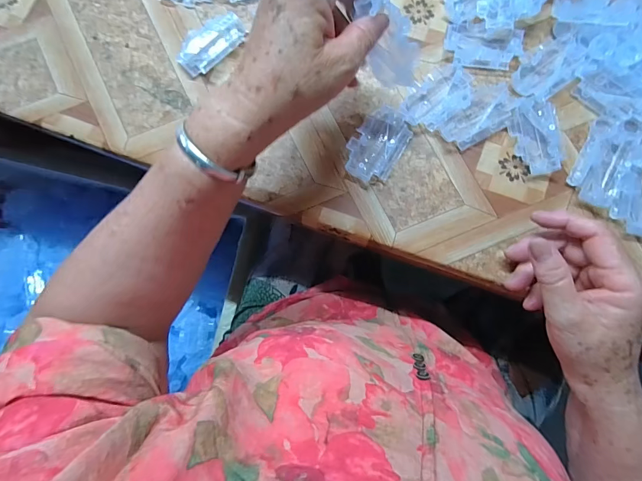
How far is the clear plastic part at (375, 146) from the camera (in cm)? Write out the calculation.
Edges: (398, 111), (353, 178)
Actual size ≈ 7.3 cm
Size in pixels = sqrt((398 - 353)^2 + (178 - 111)^2) = 81 px
Focal length ≈ 350 px
Distance = focal length * actual size / size in pixels = 350 * 7.3 / 81 = 31.5 cm
